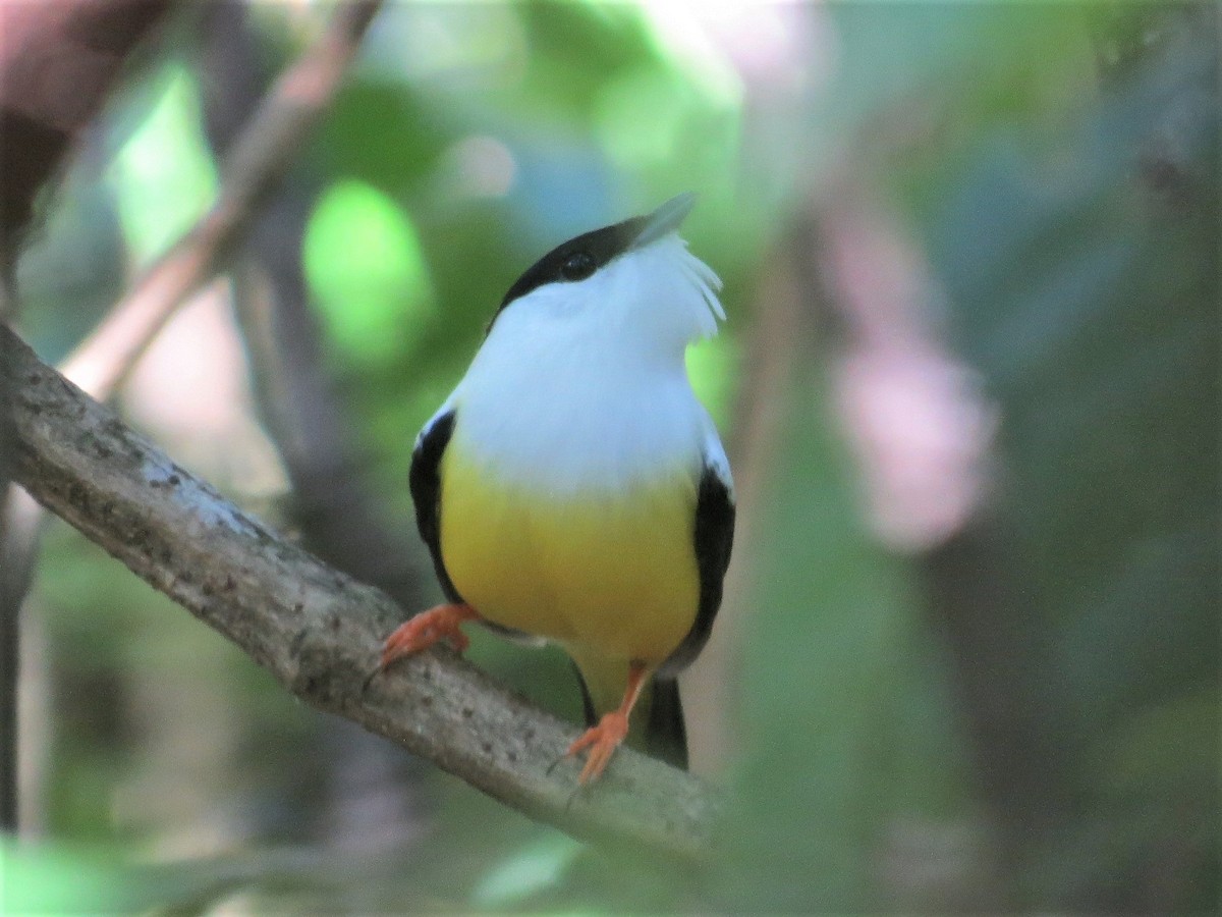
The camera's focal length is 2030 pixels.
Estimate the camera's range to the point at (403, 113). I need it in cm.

approximately 41.4 centimetres

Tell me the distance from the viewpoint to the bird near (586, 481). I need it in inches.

approximately 12.0 inches

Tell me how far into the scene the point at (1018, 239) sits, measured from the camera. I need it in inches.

approximately 6.1 inches

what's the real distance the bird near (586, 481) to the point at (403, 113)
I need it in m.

approximately 0.137 metres

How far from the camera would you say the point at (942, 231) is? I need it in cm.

approximately 15.4 centimetres

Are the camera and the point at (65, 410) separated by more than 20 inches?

no

